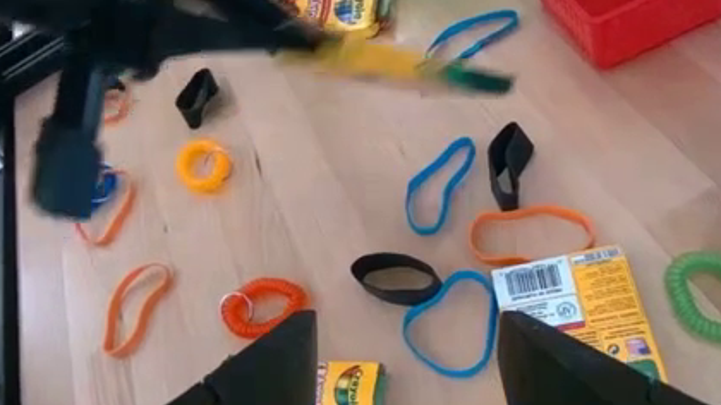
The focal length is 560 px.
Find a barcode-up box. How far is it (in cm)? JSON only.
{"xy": [574, 289], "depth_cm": 29.6}
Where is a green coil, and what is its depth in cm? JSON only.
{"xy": [711, 263], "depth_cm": 28.7}
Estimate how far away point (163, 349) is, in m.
0.38
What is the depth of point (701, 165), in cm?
31.7
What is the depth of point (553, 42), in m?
0.40
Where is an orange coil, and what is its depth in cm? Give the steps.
Location: (265, 287)
Edge pixels: (226, 325), (296, 285)
Apparent span = √((296 - 226)² + (325 - 285)²) = 81 px
True span ≈ 5.3 cm
Depth = focal length × true span / apparent span = 560 × 5.3 / 81 = 36.6 cm
